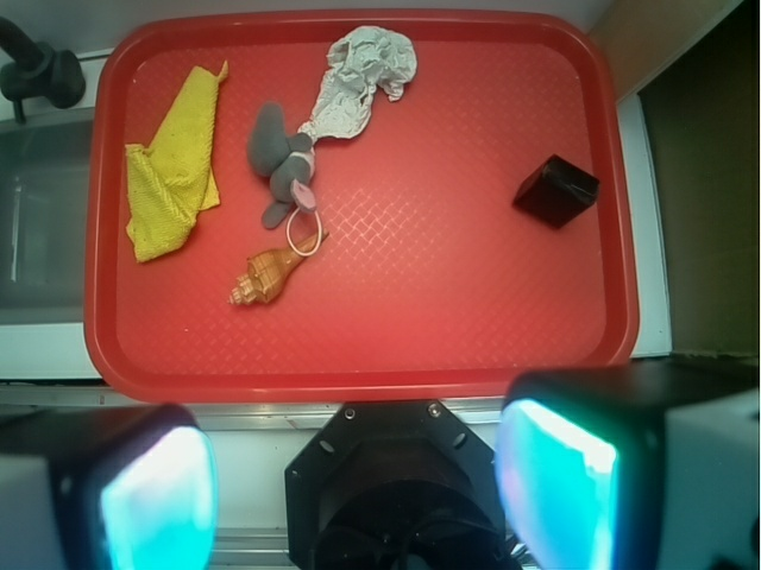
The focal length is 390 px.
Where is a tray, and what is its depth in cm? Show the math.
Location: (357, 356)
Opposite edges: (89, 206), (627, 206)
Span in the image = 627 − 89 = 538 px
Actual span ≈ 42.4 cm
Depth = focal length × actual span ÷ span in the image = 390 × 42.4 ÷ 538 = 30.7 cm
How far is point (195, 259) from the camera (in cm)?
30.6
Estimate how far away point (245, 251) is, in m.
0.307
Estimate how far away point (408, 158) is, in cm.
31.3
